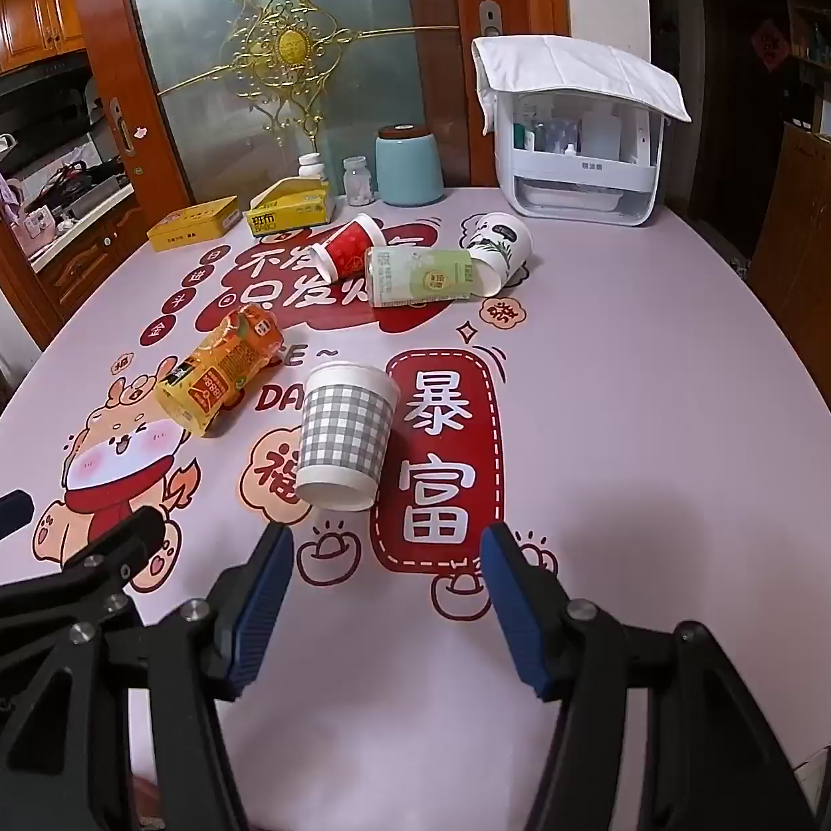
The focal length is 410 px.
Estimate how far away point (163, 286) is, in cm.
56.1
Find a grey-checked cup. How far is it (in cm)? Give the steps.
Pixel: (346, 429)
Edge pixels: (301, 431), (388, 442)
Size in pixels = √((388 - 301)² + (442 - 431)²) = 88 px
Physical size ≈ 5.8 cm
Depth = focal length × physical size / size in pixels = 410 × 5.8 / 88 = 27.0 cm
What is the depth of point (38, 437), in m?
0.385
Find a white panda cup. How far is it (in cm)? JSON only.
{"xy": [502, 240], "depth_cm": 38.9}
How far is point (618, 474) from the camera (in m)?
0.270
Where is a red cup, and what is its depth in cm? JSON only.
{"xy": [349, 249], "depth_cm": 43.7}
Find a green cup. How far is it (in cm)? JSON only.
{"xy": [425, 276], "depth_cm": 38.1}
